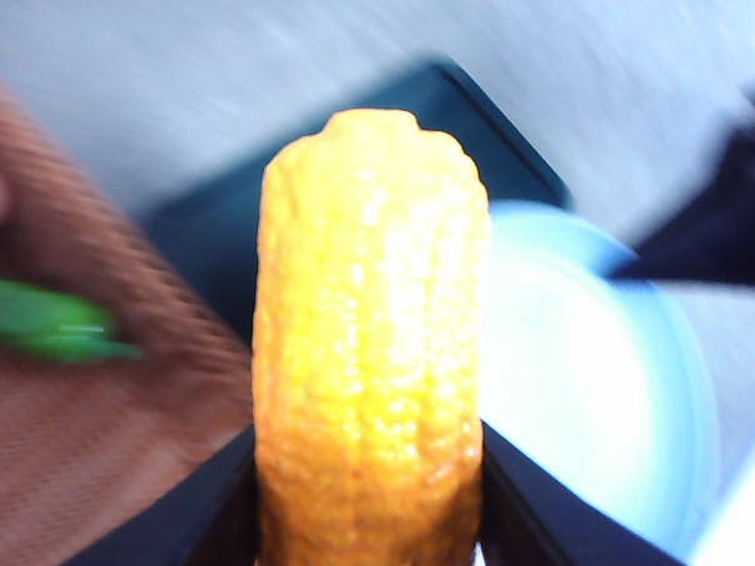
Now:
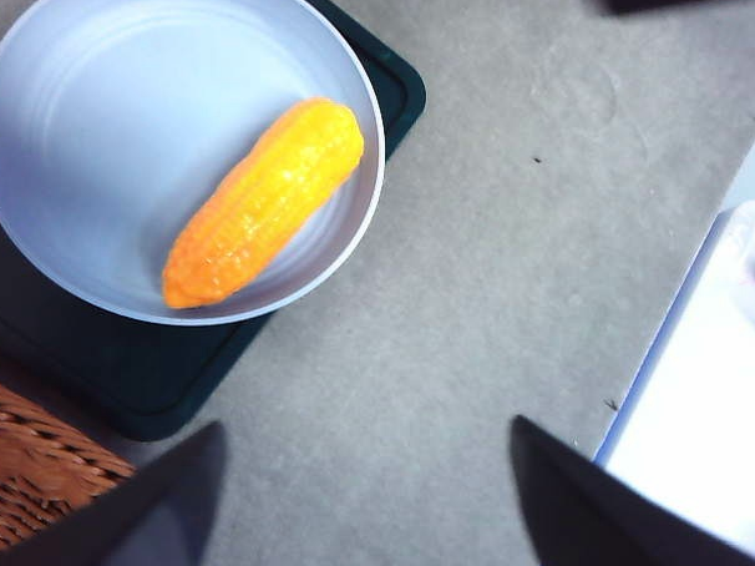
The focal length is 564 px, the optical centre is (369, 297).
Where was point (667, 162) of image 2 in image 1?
out of view
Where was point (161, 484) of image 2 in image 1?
on the gripper
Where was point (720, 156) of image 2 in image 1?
out of view
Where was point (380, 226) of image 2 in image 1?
hidden
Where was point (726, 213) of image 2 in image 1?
out of view
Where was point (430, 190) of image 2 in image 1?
hidden
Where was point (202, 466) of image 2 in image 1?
on the gripper
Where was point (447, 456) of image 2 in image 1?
hidden
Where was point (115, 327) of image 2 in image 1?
hidden
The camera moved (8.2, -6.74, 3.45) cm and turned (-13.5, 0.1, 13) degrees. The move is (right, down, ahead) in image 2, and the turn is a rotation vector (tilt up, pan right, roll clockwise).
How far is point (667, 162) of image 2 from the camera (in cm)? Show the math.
In image 1: out of view, so can't triangulate
Estimated depth: about 39.5 cm
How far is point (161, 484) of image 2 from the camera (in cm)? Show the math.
In image 1: it moves with the camera, so can't triangulate
Estimated depth: about 9.2 cm
